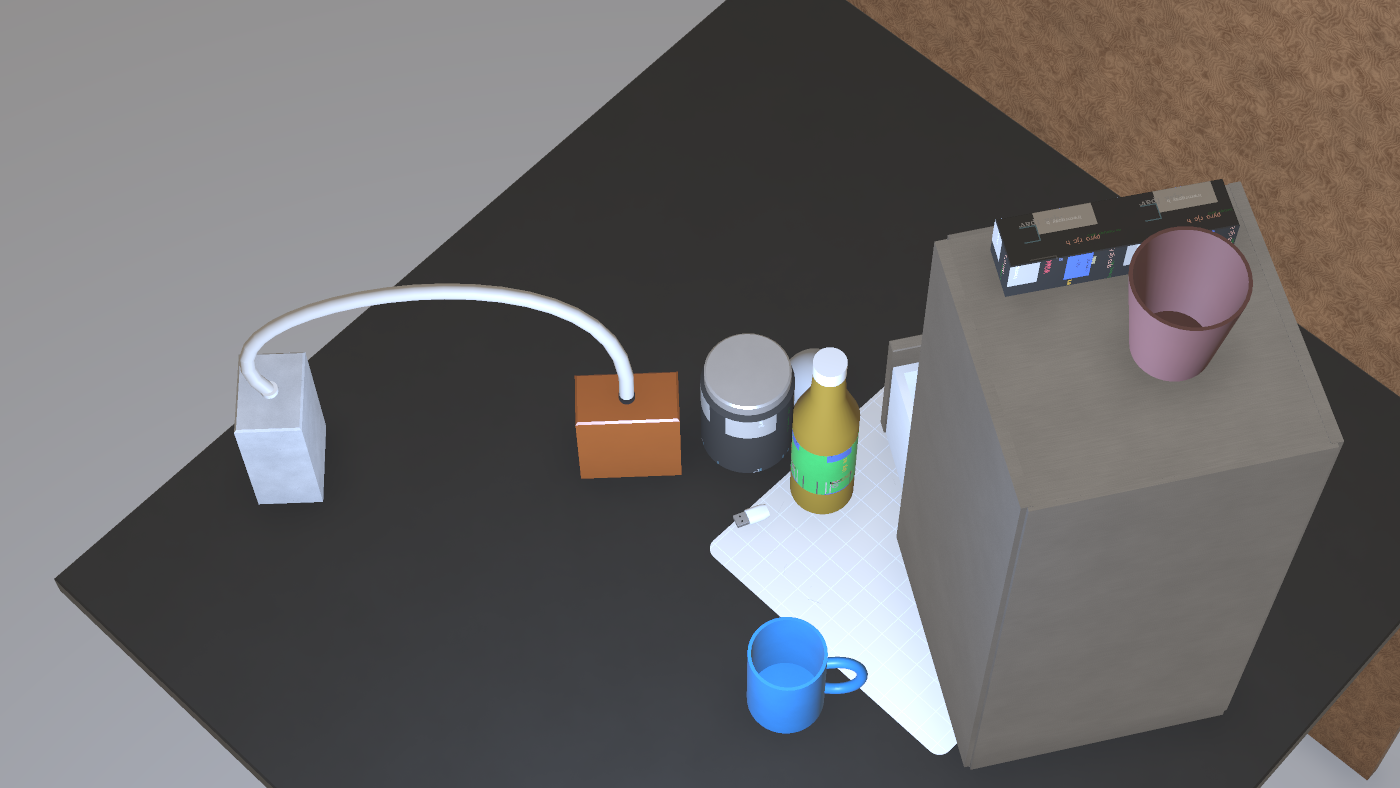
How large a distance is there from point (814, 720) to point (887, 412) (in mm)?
301

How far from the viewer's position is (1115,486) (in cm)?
185.0

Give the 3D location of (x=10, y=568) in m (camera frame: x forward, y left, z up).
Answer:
(3.335, 0.894, -0.226)

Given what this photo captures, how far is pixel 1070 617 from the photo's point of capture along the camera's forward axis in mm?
2028

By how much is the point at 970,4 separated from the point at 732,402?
576mm

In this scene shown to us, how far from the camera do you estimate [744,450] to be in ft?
7.82

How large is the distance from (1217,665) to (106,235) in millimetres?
1940

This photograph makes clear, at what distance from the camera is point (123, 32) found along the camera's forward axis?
3.76 meters

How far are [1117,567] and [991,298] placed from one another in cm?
23.0

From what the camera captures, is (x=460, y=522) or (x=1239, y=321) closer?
(x=1239, y=321)

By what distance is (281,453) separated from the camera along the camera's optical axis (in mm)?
2329

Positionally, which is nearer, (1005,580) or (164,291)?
(1005,580)

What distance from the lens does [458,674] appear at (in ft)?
7.64

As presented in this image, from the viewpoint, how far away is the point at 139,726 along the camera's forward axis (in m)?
3.23

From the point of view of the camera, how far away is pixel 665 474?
2423mm

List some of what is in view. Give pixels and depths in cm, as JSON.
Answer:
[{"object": "jar", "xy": [747, 403], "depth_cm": 232.3}, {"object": "box", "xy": [1100, 235], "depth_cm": 190.5}]

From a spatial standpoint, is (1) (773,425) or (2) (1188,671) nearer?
(2) (1188,671)

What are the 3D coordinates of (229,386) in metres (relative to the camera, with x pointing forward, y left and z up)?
(3.467, 0.634, 0.010)
